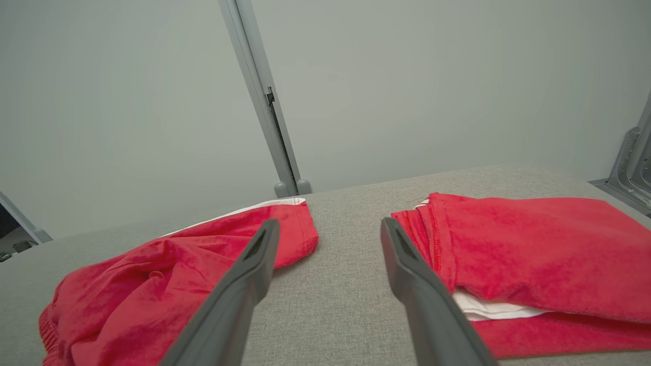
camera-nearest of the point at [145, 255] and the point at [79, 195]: the point at [145, 255]
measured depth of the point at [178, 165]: 731 mm
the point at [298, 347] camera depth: 195 mm
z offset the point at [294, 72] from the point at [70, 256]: 208 mm
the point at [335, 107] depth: 634 mm
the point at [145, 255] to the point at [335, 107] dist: 531 mm
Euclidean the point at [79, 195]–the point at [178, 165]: 385 mm
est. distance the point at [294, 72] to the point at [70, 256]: 570 mm
